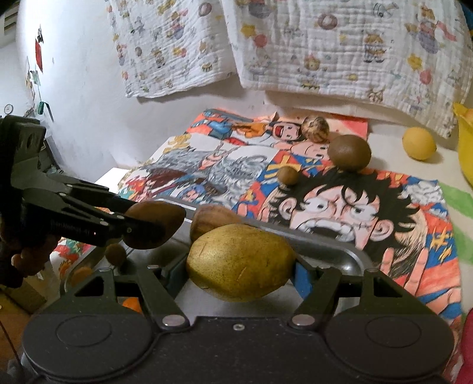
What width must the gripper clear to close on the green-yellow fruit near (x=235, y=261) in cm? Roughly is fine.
6 centimeters
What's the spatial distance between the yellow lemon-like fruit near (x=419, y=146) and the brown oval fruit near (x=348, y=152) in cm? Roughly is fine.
14 centimeters
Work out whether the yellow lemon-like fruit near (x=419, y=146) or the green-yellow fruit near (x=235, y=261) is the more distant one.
The yellow lemon-like fruit
